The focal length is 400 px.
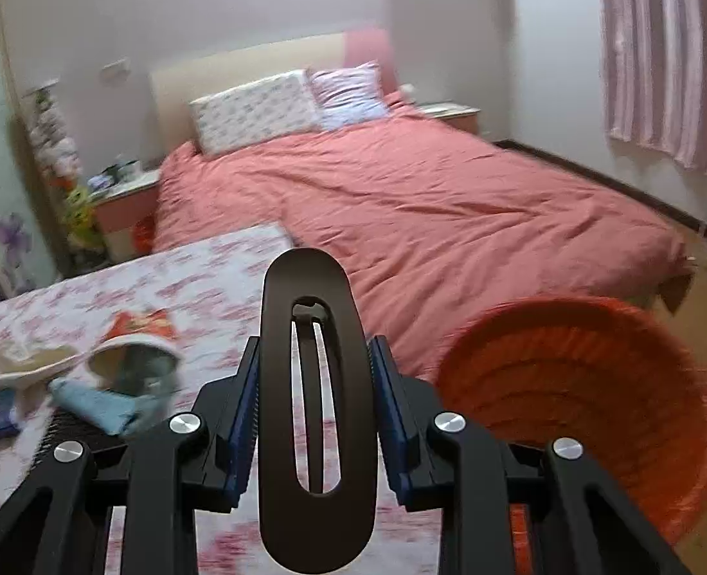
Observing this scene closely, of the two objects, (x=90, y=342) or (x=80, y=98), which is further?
(x=80, y=98)

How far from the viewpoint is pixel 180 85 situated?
1.83 metres

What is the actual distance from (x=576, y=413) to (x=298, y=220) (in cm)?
94.3

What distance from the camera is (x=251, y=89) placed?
189.6cm

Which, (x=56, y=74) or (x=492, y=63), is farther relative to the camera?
(x=492, y=63)

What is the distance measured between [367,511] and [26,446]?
1.108ft

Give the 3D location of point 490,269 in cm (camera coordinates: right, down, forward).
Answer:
(29.7, -3.6, 82.7)

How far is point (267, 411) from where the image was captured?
9.6 cm

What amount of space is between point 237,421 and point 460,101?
117.57 inches

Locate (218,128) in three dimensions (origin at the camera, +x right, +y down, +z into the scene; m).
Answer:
(-0.695, -0.819, 1.854)

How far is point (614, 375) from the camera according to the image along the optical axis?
0.35 metres

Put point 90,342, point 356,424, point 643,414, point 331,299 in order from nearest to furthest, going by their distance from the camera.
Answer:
point 356,424
point 331,299
point 643,414
point 90,342

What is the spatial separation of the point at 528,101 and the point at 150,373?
312.4 cm

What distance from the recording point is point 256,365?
0.10m

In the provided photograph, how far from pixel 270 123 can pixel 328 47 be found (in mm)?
634

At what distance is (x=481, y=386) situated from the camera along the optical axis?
397mm

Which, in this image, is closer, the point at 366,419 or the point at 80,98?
the point at 366,419

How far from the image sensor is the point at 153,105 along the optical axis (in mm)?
1881

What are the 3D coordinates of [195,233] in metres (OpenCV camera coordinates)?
(-0.510, -0.171, 1.202)

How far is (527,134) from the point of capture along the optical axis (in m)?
2.74

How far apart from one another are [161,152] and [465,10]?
2304 mm

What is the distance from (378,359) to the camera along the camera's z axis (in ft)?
0.34

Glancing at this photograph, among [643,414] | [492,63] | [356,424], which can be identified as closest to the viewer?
[356,424]
